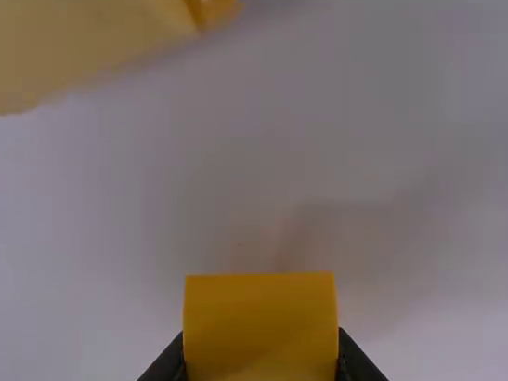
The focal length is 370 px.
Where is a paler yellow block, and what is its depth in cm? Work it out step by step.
Position in the image: (261, 332)
Edges: (184, 354), (338, 350)
Span in the image = √((338 - 184)² + (354 - 350)²) = 154 px
Actual span ≈ 3.3 cm
Distance = focal length · actual span / span in the image = 370 · 3.3 / 154 = 7.9 cm
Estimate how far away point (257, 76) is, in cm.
7.5
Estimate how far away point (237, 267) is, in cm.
10.9
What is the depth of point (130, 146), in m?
0.09
